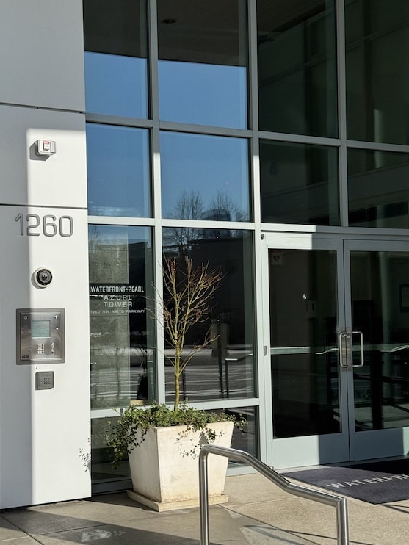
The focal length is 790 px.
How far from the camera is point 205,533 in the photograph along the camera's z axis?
12.8ft

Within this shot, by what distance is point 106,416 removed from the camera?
6.43m

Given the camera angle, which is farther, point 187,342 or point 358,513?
point 187,342

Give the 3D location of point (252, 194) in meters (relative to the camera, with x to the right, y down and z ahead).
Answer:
(0.45, -0.72, 7.25)

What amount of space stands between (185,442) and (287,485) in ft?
9.07

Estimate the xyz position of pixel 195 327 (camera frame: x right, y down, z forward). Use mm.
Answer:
(-78, 488, 6921)

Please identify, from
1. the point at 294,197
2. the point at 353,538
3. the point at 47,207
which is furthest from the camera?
the point at 294,197

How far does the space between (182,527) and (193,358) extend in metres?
1.86

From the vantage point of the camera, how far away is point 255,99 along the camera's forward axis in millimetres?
7322

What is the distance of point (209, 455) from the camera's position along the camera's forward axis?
611 centimetres

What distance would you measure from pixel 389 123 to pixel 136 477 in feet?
14.5

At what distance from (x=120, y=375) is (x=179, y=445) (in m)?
1.01

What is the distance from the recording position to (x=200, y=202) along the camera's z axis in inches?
277

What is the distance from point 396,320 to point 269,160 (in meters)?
2.09

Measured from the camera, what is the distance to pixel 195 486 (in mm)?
5901

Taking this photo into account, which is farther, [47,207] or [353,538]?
[47,207]

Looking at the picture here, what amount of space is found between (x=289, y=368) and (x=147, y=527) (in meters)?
2.50

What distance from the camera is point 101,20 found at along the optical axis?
22.1 feet

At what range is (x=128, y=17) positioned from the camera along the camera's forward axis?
22.5 ft

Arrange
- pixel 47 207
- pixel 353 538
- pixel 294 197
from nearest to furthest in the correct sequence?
pixel 353 538
pixel 47 207
pixel 294 197

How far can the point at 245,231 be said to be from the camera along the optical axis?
23.8 feet

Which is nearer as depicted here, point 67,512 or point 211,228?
point 67,512

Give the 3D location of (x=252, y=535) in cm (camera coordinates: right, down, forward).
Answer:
(32, 171, 512)
